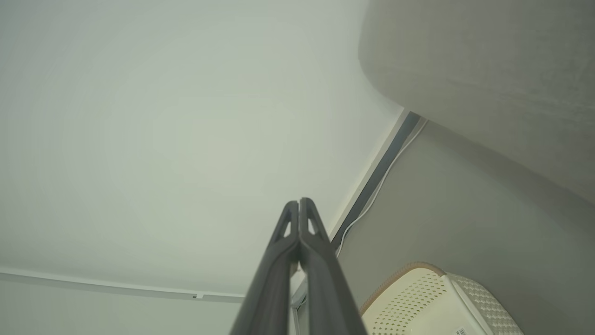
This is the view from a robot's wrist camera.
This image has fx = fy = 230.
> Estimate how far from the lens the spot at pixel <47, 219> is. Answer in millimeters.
about 668mm
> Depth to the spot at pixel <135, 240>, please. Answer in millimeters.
about 770mm
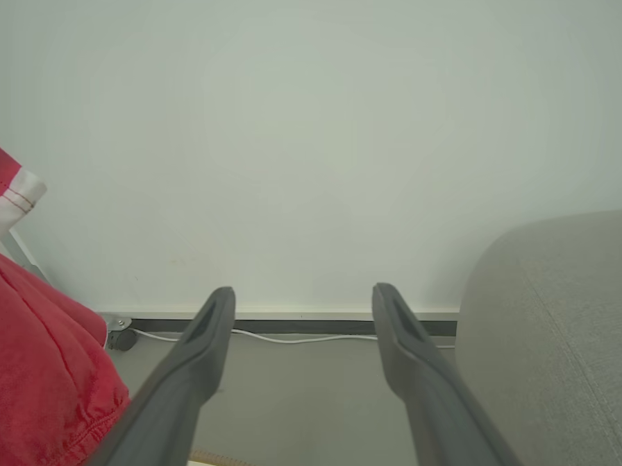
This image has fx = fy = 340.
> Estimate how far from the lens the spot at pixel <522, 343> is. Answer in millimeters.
about 317mm
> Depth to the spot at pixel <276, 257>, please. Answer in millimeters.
about 710mm
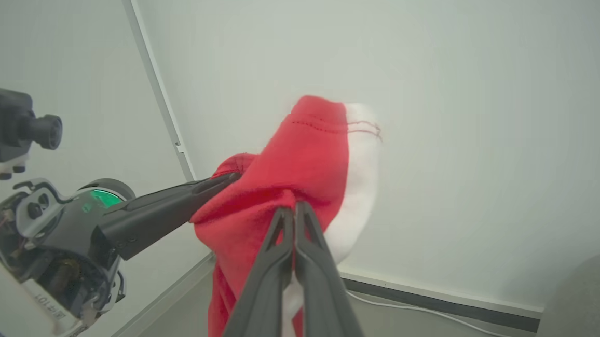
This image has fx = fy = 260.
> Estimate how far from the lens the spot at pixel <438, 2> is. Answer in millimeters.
about 444mm
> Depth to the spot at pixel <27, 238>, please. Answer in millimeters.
about 137mm
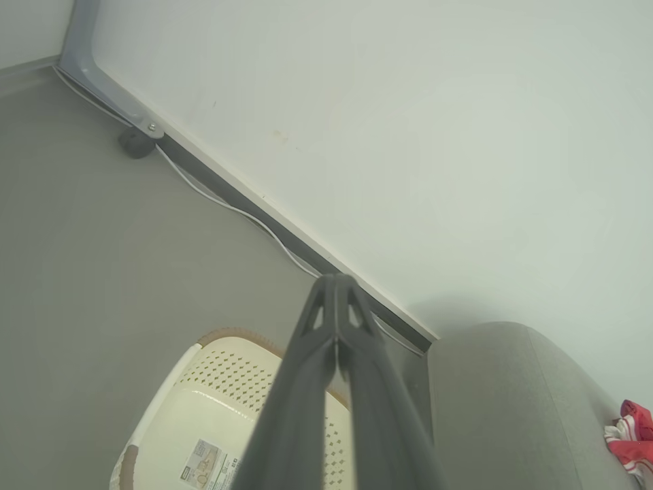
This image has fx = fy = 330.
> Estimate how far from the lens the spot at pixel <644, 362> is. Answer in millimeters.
about 820mm
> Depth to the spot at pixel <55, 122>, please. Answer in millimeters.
about 614mm
